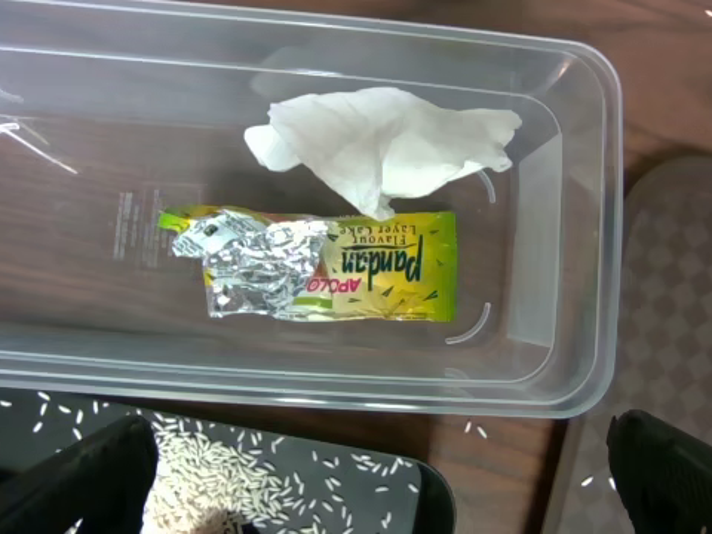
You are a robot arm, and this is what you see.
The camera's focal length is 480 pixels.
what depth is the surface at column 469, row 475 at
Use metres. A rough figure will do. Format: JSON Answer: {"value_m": 0.25}
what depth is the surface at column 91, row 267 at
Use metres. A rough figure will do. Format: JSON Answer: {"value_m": 0.26}
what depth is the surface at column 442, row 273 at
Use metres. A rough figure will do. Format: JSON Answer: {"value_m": 0.24}
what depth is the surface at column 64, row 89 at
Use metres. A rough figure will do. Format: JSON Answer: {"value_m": 0.24}
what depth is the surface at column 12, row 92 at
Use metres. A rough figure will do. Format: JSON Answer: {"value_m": 0.25}
